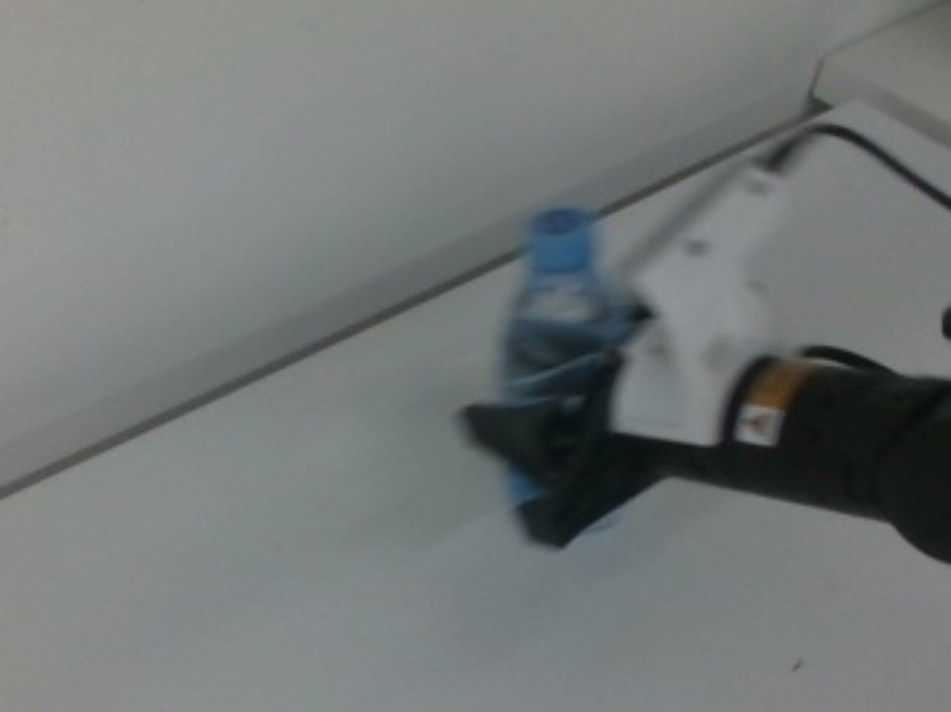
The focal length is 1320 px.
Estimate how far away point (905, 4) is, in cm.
102.3
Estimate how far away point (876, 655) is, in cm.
62.5
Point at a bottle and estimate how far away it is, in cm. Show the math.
Location: (568, 324)
Endpoints: (567, 207), (567, 402)
Size in pixels = 402 - 207 = 195 px
True size ~ 8.3 cm
Depth = focal length * true size / size in pixels = 1320 * 8.3 / 195 = 56.2 cm
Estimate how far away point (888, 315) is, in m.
0.779
